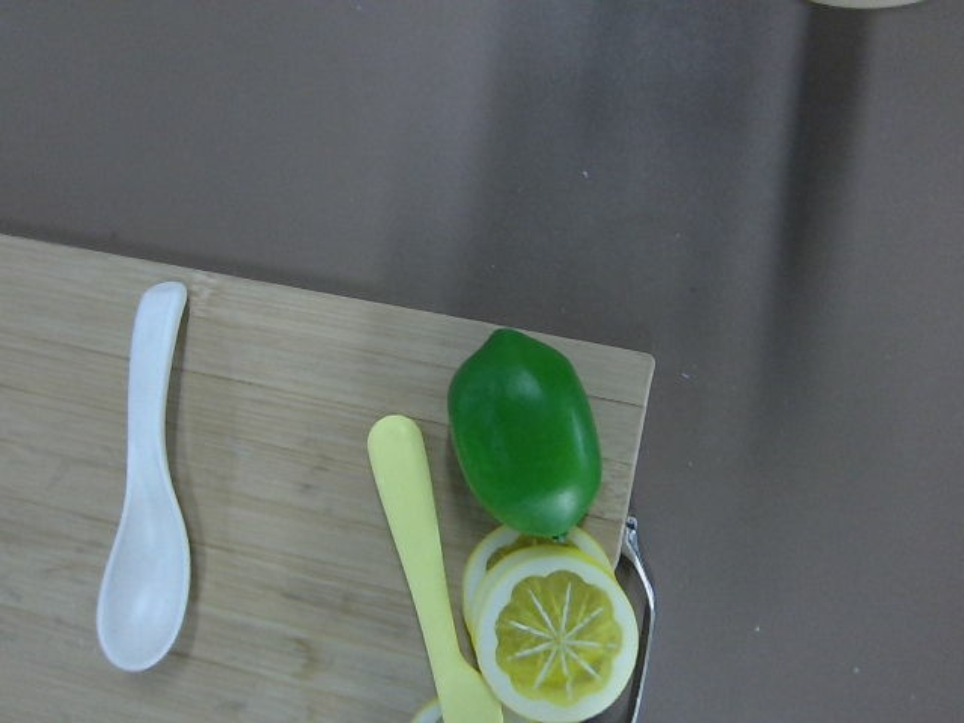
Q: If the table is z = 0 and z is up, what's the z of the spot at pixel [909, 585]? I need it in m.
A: 0.000 meters
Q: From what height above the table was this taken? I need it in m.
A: 0.288 meters
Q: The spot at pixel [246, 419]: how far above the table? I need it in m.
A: 0.017 meters
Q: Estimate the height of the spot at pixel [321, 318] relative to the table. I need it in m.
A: 0.017 meters
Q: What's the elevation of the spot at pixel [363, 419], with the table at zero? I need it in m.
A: 0.017 meters
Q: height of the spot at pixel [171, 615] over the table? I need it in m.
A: 0.028 meters
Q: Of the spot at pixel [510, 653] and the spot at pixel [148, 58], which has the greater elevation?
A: The spot at pixel [510, 653]
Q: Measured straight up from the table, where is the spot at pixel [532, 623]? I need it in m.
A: 0.032 meters
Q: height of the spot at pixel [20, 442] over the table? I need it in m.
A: 0.017 meters
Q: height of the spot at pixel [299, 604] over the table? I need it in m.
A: 0.016 meters
